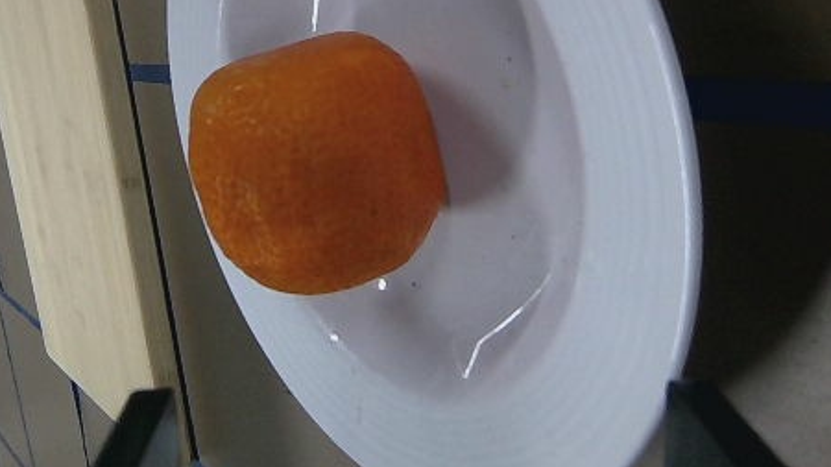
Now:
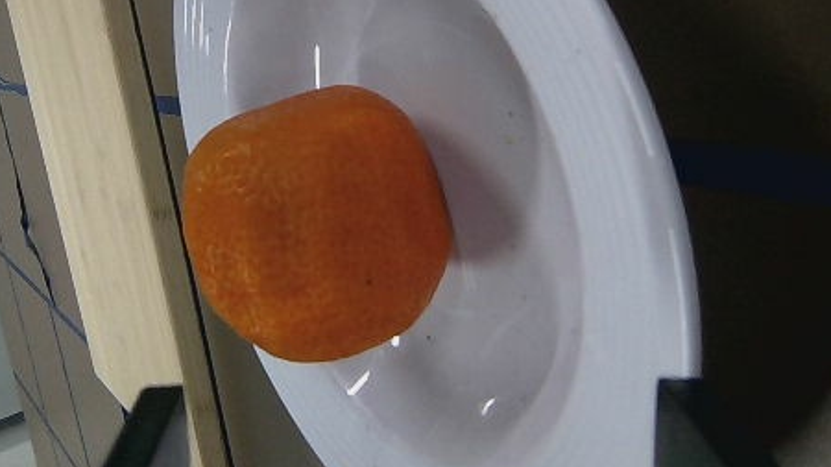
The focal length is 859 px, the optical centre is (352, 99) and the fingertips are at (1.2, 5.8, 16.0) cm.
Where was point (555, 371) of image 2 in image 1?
[546, 301]
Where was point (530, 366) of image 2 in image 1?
[520, 300]
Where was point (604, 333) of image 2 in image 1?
[605, 245]
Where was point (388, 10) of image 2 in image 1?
out of view
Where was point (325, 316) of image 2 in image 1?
[329, 246]
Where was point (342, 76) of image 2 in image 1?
[341, 25]
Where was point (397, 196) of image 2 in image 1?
[401, 132]
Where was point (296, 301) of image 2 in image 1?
[302, 230]
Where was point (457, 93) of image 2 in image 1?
[456, 39]
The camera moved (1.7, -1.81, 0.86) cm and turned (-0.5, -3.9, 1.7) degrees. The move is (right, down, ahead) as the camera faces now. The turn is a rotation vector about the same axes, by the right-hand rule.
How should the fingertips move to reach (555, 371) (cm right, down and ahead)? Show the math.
In image 1: (546, 301)
Lens distortion: small
Without the rotation = (546, 301) rotated by (0.5, 3.9, -1.7) degrees = (614, 290)
Disparity in y = 290 − 371 = -81 px
Pixels from centre = 290 − 99 = 191 px
Depth = (focal length × move down − pixels from centre × move ahead) / disparity = (859 × (-1.81) − 191 × 0.86) / (-81) = (-1554.79 − 164.26) / (-81) = -1719.05 / (-81) = 21.2 cm
Right of the camera = (x − centre x) × depth / focal length = (555 − 352) × 21.2 / 859 = 5.0 cm
Down from the camera = (y − centre y) × depth / focal length = (371 − 99) × 21.2 / 859 = 6.7 cm
From the fingertips = (right, down, depth) − fingertips = (5.0, 6.7, 21.2) − (1.2, 5.8, 16.0) = (3.8, 0.9, 5.2) cm
Between the fingers? no
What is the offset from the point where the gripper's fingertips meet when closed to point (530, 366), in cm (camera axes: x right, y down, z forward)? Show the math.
In image 1: (520, 300)
Lens distortion: small
Without the rotation = (520, 300) rotated by (0.5, 3.9, -1.7) degrees = (587, 289)
Disparity in y = 289 − 366 = -77 px
Pixels from centre = 289 − 99 = 190 px
Depth = (focal length × move down − pixels from centre × move ahead) / disparity = (859 × (-1.81) − 190 × 0.86) / (-77) = (-1554.79 − 163.4) / (-77) = -1718.19 / (-77) = 22.3 cm
Right of the camera = (x − centre x) × depth / focal length = (530 − 352) × 22.3 / 859 = 4.6 cm
Down from the camera = (y − centre y) × depth / focal length = (366 − 99) × 22.3 / 859 = 6.9 cm
From the fingertips = (right, down, depth) − fingertips = (4.6, 6.9, 22.3) − (1.2, 5.8, 16.0) = (3.4, 1.1, 6.3) cm
Between the fingers? no
